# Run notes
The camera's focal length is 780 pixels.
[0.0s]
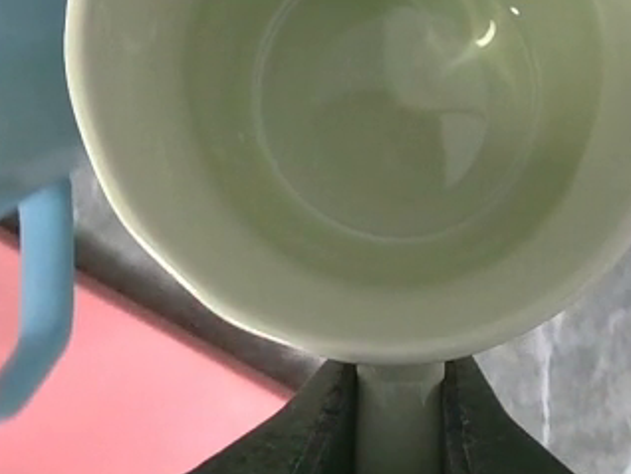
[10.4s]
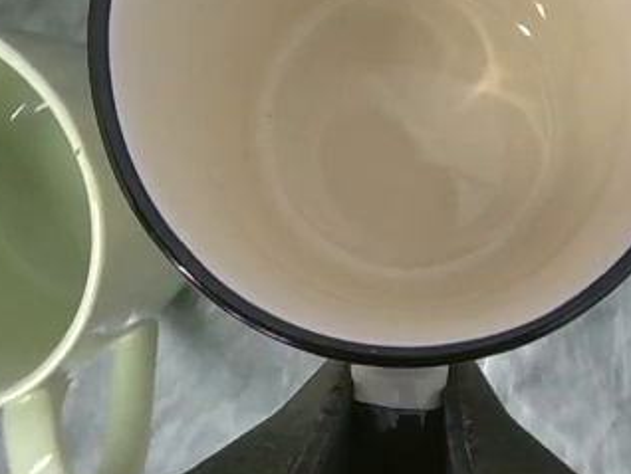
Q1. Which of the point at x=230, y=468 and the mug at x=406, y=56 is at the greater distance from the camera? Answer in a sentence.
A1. The mug at x=406, y=56 is further.

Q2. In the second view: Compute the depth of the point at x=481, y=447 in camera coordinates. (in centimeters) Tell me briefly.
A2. Approximately 9.1 centimeters.

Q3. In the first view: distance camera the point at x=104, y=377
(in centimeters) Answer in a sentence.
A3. It's about 27.2 centimeters away.

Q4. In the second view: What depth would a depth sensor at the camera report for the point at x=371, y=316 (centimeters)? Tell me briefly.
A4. About 12.0 centimeters.

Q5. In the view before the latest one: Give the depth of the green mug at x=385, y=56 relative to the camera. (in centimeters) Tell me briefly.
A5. Estimated at 15.7 centimeters.

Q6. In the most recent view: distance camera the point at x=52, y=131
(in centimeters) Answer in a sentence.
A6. It's 26.4 centimeters away.

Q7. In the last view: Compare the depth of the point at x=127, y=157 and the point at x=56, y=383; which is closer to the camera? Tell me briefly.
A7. Going with the point at x=127, y=157.

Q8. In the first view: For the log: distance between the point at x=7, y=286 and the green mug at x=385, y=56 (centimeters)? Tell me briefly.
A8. ~16.6 centimeters

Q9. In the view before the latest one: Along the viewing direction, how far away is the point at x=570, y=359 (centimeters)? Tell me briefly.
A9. Roughly 23.6 centimeters.

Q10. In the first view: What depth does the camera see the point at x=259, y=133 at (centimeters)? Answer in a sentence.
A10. It's roughly 15.4 centimeters from the lens.

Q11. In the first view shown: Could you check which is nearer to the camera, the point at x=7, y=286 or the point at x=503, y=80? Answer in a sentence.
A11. The closer one is the point at x=503, y=80.

